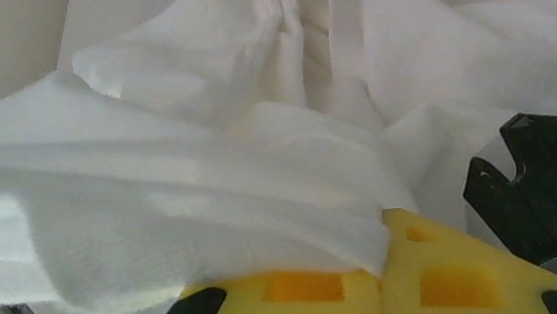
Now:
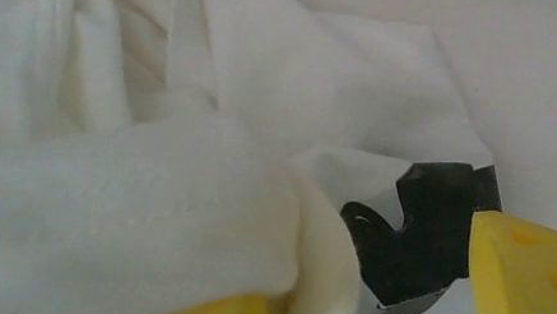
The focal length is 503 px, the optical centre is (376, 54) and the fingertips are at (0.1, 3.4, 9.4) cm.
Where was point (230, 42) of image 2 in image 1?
[376, 40]
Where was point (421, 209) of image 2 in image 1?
[535, 158]
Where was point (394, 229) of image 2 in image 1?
[509, 179]
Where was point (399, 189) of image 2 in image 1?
[505, 137]
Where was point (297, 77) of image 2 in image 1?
[430, 58]
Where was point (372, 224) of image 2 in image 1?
[493, 178]
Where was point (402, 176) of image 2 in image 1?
[505, 124]
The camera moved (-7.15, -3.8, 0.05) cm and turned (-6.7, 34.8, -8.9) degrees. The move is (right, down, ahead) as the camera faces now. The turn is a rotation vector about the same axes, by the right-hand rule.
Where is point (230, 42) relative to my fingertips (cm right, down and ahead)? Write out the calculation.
Same point in image 1: (376, 40)
Lens distortion: small
Without the rotation = (376, 40) rotated by (6.7, -34.8, 8.9) degrees = (34, -59)
Disparity in x = 34 - 230 = -196 px
Pixels from centre = 34 - 376 = -342 px
Depth = (focal length · move right - pixels from centre · move ahead) / disparity = (503 · (-7.15) - (-342) · 0.05) / (-196) = (-3596.45 - (-17.1)) / (-196) = -3579.35 / (-196) = 18.3 cm
Right of the camera = (x - centre x) · depth / focal length = (230 - 376) · 18.3 / 503 = -5.3 cm
Down from the camera = (y - centre y) · depth / focal length = (42 - 54) · 18.3 / 503 = -0.4 cm
From the fingertips = (right, down, depth) - fingertips = (-5.3, -0.4, 18.3) - (0.1, 3.4, 9.4) = (-5.4, -3.8, 8.9) cm
Between the fingers? no
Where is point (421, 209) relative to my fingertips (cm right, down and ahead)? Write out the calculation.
Same point in image 1: (535, 158)
Lens distortion: small
Without the rotation = (535, 158) rotated by (6.7, -34.8, 8.9) degrees = (207, 95)
Disparity in x = 207 - 421 = -214 px
Pixels from centre = 207 - 376 = -169 px
Depth = (focal length · move right - pixels from centre · move ahead) / disparity = (503 · (-7.15) - (-169) · 0.05) / (-214) = (-3596.45 - (-8.45)) / (-214) = -3588 / (-214) = 16.8 cm
Right of the camera = (x - centre x) · depth / focal length = (421 - 376) · 16.8 / 503 = 1.5 cm
Down from the camera = (y - centre y) · depth / focal length = (209 - 54) · 16.8 / 503 = 5.2 cm
From the fingertips = (right, down, depth) - fingertips = (1.5, 5.2, 16.8) - (0.1, 3.4, 9.4) = (1.4, 1.8, 7.4) cm
Between the fingers? no
